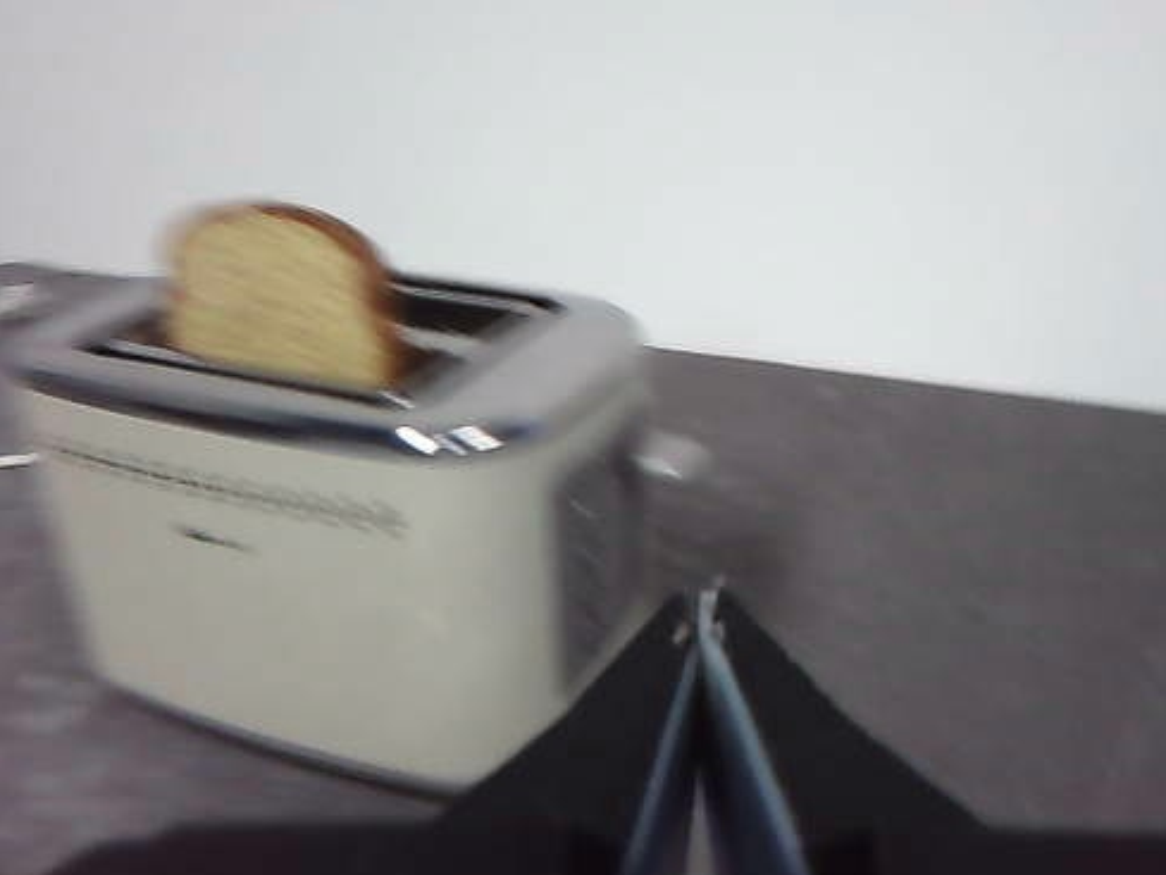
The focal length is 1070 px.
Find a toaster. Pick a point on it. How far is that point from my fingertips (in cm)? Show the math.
Where the fingertips would meet: at (709, 669), depth ~ 12.3 cm
Toaster: at (327, 535), depth ~ 39.2 cm
Forward = object depth - fingertip depth = 39.2 - 12.3 = 26.9 cm
Right of the fingertips ~ -13.7 cm
Down from the fingertips ~ 1.6 cm
Total distance = sqrt(forward**2 + right**2 + down**2) = sqrt(26.9**2 + (-13.7)**2 + 1.6**2) = 30.2 cm
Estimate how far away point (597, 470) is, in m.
0.422
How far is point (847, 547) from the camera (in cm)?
62.5
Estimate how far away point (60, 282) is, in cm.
103.9
